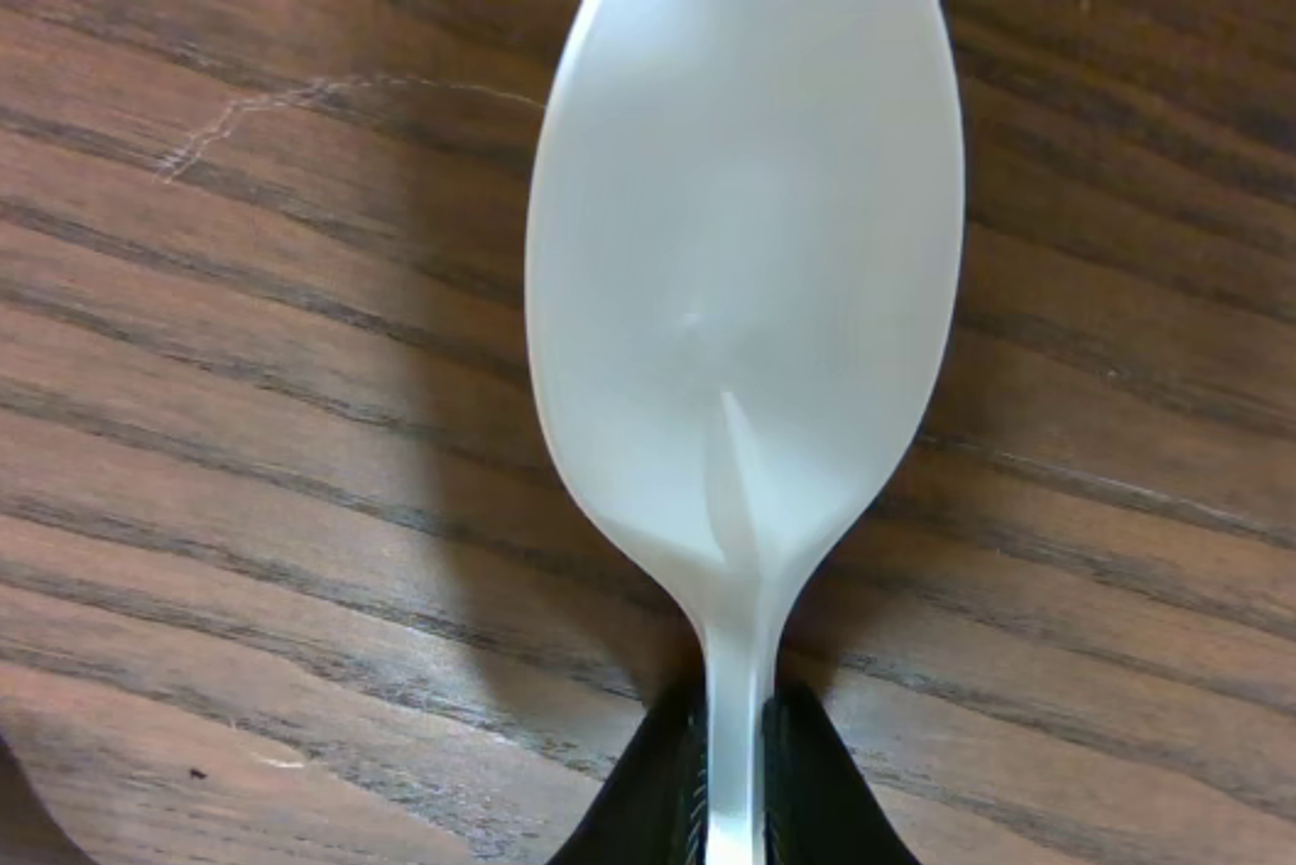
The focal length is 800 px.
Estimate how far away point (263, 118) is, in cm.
7.2
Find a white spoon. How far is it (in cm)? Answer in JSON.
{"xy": [750, 185], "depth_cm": 7.2}
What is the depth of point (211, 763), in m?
0.098
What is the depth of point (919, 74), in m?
0.069
